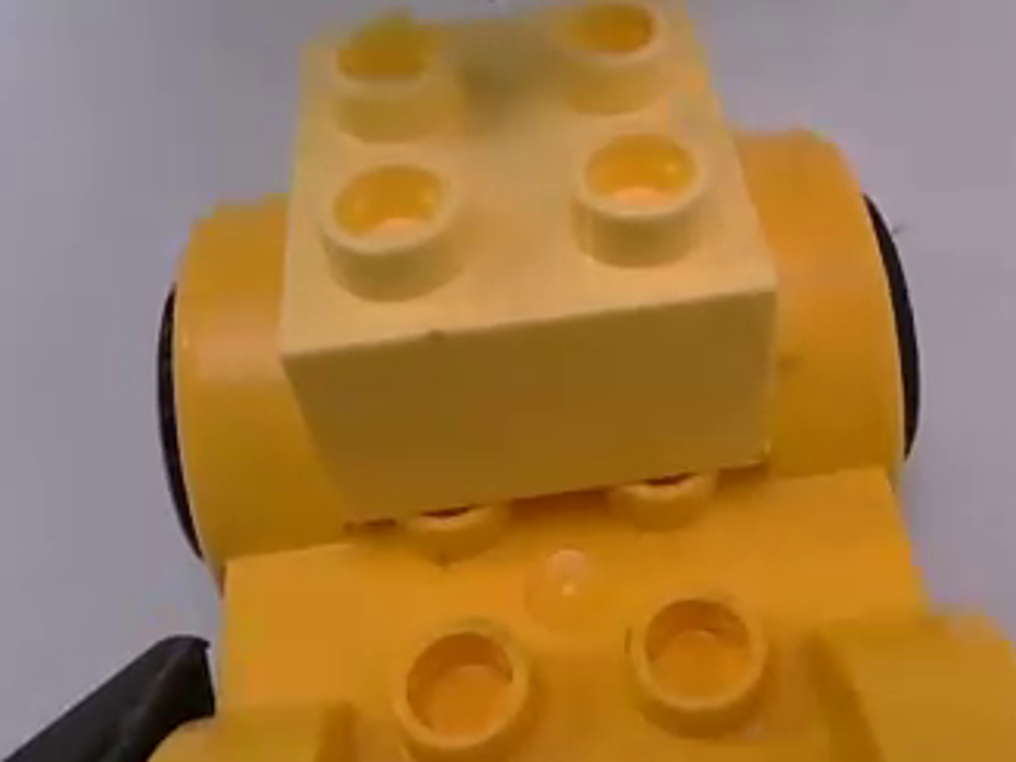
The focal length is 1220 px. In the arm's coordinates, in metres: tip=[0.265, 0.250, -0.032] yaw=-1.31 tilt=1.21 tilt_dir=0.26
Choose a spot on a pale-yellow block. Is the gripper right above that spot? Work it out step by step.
Pale-yellow block: pixel (532, 287)
Spot straight below the gripper: (624, 704)
Offset right in the image ~ -0.005 m
Offset up in the image ~ 0.017 m
Image right, in the arm's axes = (cos(yaw), sin(yaw)) = (cos(-1.31), sin(-1.31)) = (0.258, -0.966)
Image up, in the arm's axes = (-sin(yaw), cos(yaw)) = (0.966, 0.258)
Move = offset right * image right + offset up * image up = -0.005 * (0.258, -0.966) + 0.017 * (0.966, 0.258) = (0.015, 0.009) m
New position = tip + move = (0.265, 0.250) + (0.015, 0.009) = (0.280, 0.259) m
Length of the move = sqrt(0.015**2 + 0.009**2) = 0.017 m
Lined up (within 0.02 m)? 0.017 < 0.02, so yes
